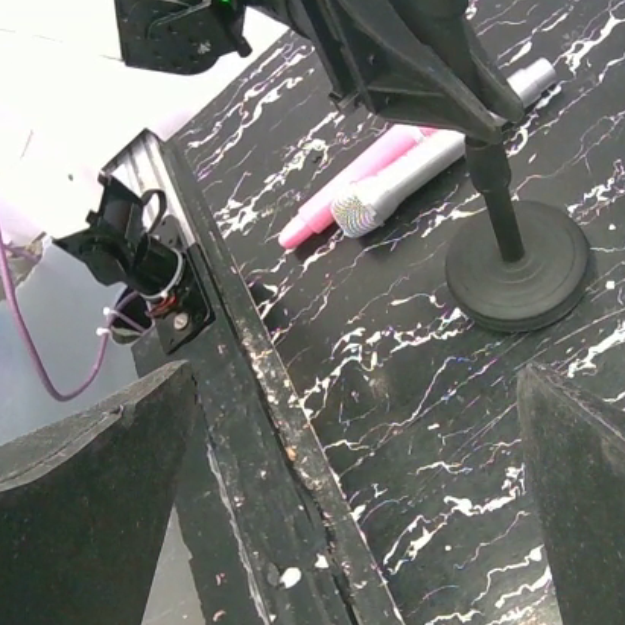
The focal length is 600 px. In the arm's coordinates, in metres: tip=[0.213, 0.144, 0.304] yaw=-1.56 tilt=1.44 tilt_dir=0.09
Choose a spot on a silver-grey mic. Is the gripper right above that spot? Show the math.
Silver-grey mic: at (367, 203)
Spot straight below the gripper: (586, 546)
Error right in the image ≈ -0.126 m
Error up in the image ≈ 0.290 m
Image right, in the arm's axes = (cos(yaw), sin(yaw)) = (cos(-1.56), sin(-1.56)) = (0.011, -1.000)
Image up, in the arm's axes = (-sin(yaw), cos(yaw)) = (1.000, 0.011)
Move = error right * image right + error up * image up = -0.126 * (0.011, -1.000) + 0.290 * (1.000, 0.011) = (0.289, 0.129) m
Target = tip + move = (0.213, 0.144) + (0.289, 0.129) = (0.502, 0.273) m
Length of the move = sqrt(0.289^2 + 0.129^2) = 0.316 m
Lined up (within 0.02 m)? 0.316 >= 0.02, so no
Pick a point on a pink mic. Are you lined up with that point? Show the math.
Pink mic: at (314, 218)
Spot straight below the gripper: (586, 546)
Error right in the image ≈ -0.194 m
Error up in the image ≈ 0.312 m
Image right, in the arm's axes = (cos(yaw), sin(yaw)) = (cos(-1.56), sin(-1.56)) = (0.011, -1.000)
Image up, in the arm's axes = (-sin(yaw), cos(yaw)) = (1.000, 0.011)
Move = error right * image right + error up * image up = -0.194 * (0.011, -1.000) + 0.312 * (1.000, 0.011) = (0.310, 0.197) m
Target = tip + move = (0.213, 0.144) + (0.310, 0.197) = (0.523, 0.341) m
Length of the move = sqrt(0.310^2 + 0.197^2) = 0.367 m
Lined up (within 0.02 m)? 0.367 >= 0.02, so no
